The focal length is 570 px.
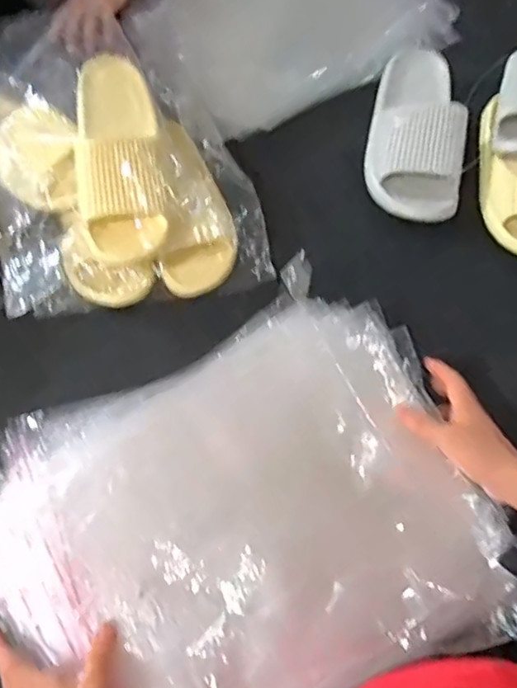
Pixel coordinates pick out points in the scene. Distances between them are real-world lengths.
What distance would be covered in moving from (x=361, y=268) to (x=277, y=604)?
0.461 metres

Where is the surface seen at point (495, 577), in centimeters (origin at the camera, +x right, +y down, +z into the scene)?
(20.3, 20.2, 50.2)

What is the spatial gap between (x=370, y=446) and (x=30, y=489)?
31.6 cm

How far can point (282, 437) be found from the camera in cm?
54.4

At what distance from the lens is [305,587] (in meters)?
0.494

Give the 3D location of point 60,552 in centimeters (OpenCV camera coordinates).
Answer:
(-17.6, 18.6, 49.0)

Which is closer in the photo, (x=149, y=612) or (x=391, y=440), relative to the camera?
(x=149, y=612)

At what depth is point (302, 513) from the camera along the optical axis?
1.710ft

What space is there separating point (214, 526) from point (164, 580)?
63mm

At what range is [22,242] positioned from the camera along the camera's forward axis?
61.9cm

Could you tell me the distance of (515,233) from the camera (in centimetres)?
73.0

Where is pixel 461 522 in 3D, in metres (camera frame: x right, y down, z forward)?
(0.181, 0.162, 0.523)

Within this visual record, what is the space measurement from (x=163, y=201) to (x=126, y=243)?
60 millimetres

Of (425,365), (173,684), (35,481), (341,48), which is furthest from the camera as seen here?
(341,48)

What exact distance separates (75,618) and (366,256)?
0.553m

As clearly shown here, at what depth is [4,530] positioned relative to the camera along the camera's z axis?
48.9cm

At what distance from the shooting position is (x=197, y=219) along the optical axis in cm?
62.7

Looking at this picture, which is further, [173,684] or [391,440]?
[391,440]

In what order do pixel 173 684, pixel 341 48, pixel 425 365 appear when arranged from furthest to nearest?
1. pixel 341 48
2. pixel 425 365
3. pixel 173 684

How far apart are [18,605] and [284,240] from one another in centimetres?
54.2

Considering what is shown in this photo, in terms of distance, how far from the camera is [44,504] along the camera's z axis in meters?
0.499

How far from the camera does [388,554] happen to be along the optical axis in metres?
0.513

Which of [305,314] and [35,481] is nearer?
[35,481]
